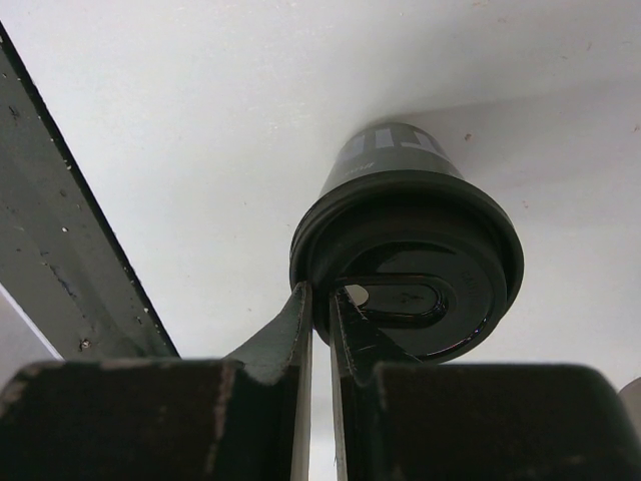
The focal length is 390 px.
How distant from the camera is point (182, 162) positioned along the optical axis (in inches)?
9.81

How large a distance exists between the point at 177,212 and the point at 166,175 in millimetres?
29

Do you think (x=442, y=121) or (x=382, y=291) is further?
(x=442, y=121)

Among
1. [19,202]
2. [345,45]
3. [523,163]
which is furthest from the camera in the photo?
[19,202]

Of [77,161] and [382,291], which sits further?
[77,161]

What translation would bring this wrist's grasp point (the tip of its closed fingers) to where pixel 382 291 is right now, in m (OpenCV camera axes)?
(0.023, 0.002, 0.002)

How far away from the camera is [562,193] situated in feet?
0.768

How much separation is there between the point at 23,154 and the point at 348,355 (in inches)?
11.00

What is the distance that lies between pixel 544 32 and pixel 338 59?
0.100 meters

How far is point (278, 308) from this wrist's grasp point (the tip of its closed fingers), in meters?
0.177

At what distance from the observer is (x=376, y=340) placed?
8.9 centimetres

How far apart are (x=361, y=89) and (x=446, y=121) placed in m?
0.051

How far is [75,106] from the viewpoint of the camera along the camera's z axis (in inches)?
9.20

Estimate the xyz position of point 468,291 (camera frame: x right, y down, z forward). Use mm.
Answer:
(53, 18, 145)

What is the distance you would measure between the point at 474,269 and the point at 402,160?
0.161ft

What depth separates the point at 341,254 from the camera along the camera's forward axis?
139 mm

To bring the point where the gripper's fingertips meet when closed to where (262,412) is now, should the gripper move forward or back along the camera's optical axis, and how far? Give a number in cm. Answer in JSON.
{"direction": "back", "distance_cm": 10.6}

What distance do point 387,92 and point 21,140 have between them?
0.232 m

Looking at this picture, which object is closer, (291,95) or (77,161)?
(291,95)

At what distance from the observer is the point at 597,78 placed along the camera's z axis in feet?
0.642

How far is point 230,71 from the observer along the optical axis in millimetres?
213

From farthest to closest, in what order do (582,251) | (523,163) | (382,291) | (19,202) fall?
(19,202) → (582,251) → (523,163) → (382,291)

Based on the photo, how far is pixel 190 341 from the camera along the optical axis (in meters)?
0.356

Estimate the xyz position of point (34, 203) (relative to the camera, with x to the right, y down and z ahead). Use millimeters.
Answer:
(-208, -28, 277)

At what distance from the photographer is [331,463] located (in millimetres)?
471

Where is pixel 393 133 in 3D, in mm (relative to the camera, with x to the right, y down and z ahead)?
(34, -55, 197)

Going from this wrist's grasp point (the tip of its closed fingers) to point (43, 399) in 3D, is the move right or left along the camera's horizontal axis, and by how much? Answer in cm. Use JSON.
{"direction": "left", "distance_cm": 2.2}
